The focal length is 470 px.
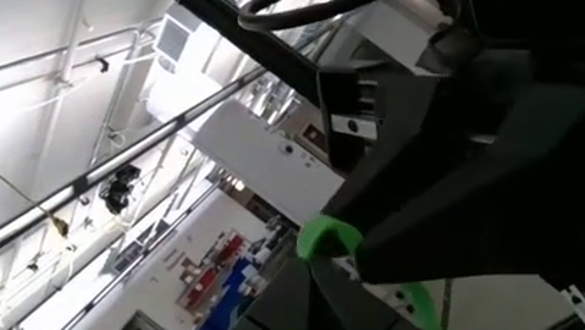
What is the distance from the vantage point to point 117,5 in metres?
3.348

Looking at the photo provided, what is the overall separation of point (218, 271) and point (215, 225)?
48.3 centimetres

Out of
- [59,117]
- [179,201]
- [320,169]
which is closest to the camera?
[59,117]

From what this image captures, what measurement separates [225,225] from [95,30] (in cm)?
231.3

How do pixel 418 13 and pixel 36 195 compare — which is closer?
pixel 36 195

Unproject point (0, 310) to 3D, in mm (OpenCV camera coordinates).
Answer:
(-2711, 1347, 4063)

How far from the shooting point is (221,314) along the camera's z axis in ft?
11.378

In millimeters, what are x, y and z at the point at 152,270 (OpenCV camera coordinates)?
(-1480, 1106, 4762)

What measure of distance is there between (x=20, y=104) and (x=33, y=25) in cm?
56.5

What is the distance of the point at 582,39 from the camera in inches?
6.59

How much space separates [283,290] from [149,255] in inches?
199.01

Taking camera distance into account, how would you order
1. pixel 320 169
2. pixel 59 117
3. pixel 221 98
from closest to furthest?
pixel 59 117 → pixel 320 169 → pixel 221 98

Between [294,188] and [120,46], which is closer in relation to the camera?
[120,46]

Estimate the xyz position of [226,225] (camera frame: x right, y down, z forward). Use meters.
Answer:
(-0.691, 0.636, 4.826)

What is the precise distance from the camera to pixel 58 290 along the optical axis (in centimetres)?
469.5

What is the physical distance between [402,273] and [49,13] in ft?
10.385

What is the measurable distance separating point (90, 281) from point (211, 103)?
2.305 meters

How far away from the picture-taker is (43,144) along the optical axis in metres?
3.426

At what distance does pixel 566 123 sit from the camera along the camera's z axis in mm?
135

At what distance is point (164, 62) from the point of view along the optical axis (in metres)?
4.012

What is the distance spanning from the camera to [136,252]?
16.000ft

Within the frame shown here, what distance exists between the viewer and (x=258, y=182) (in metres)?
4.241

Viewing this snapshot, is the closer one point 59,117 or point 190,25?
point 59,117
